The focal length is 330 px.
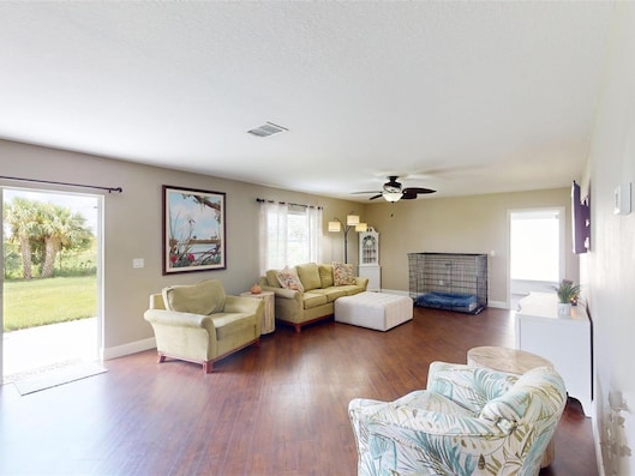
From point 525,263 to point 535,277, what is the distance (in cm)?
44

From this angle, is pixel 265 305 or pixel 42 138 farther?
pixel 265 305

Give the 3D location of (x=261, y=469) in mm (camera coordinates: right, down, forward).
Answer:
(-363, 1498, 2125)

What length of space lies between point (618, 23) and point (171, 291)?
14.2ft

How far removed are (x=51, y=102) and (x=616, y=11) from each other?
3.43 m

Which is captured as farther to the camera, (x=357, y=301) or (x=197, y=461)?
(x=357, y=301)

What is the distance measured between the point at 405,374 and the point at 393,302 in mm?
2038

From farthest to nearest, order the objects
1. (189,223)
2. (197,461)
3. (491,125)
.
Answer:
(189,223), (491,125), (197,461)

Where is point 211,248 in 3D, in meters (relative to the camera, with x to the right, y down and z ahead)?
(-1.66, 0.17, 5.18)

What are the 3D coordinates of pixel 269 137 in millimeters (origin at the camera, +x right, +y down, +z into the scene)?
(-469, -989, 3224)

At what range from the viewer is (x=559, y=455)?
2.29 metres

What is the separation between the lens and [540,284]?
26.8 feet

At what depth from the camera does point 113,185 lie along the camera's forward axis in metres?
4.15

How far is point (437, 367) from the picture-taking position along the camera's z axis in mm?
2221

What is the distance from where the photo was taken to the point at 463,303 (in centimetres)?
643

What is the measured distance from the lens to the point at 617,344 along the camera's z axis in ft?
4.81

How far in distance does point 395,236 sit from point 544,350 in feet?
18.5

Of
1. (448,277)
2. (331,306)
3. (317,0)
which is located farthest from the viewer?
(448,277)

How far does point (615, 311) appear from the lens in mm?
1536

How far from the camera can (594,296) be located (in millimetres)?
2667

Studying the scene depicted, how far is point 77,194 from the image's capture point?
390 centimetres

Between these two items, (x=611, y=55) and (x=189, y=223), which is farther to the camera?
(x=189, y=223)

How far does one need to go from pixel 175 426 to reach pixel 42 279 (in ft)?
8.29
